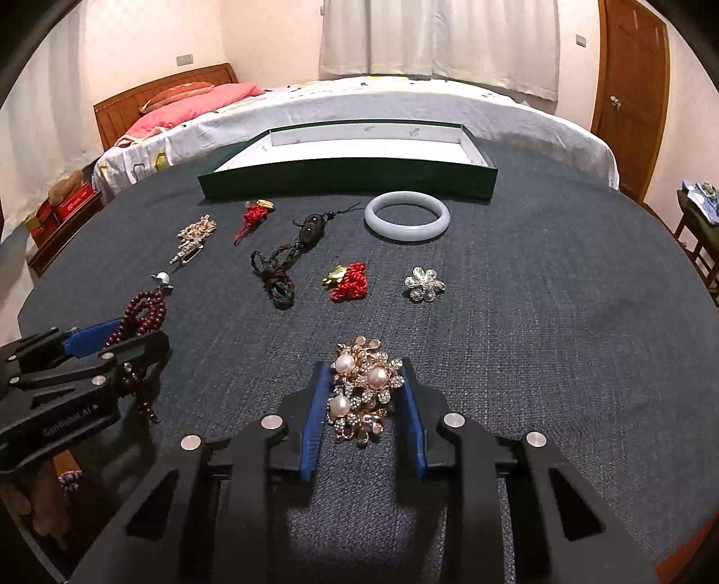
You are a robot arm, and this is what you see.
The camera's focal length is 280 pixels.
<question>Say the depth of the spot at pixel (548, 280). I need it in cm. Digits only.</question>
<answer>16.2</answer>
<question>How far is the spot at pixel (368, 475) to the spot at pixel (449, 163) in cm? Digits only.</question>
<answer>23.9</answer>
<question>Depth of the spot at pixel (520, 366) from the viewer in cm? Digits only.</question>
<answer>12.2</answer>
<question>If I'm looking through this camera, how far away is the spot at pixel (368, 475) in cm? Digits only.</question>
<answer>9.5</answer>
<question>Between the spot at pixel (449, 163) and the spot at pixel (180, 134), which is at greater depth?</question>
<answer>spot at pixel (180, 134)</answer>
<question>For the log: distance between the spot at pixel (180, 134) and the spot at pixel (438, 306) in cm? Digits only.</question>
<answer>96.4</answer>
<question>Give me the range from the camera to the spot at pixel (438, 306). I need it in cm. Digits only.</question>
<answer>15.3</answer>
